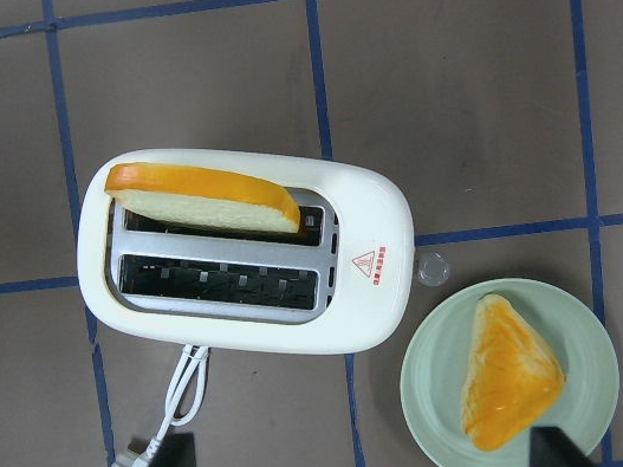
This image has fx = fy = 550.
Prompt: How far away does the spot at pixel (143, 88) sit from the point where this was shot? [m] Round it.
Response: 0.52 m.

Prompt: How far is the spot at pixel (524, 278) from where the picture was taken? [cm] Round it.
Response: 52 cm.

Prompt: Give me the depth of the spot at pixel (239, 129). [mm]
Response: 518 mm.

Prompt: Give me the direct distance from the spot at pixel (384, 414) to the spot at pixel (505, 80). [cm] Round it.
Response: 33 cm.

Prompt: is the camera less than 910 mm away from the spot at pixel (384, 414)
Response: Yep.

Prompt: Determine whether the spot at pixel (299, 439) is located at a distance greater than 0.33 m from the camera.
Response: Yep.

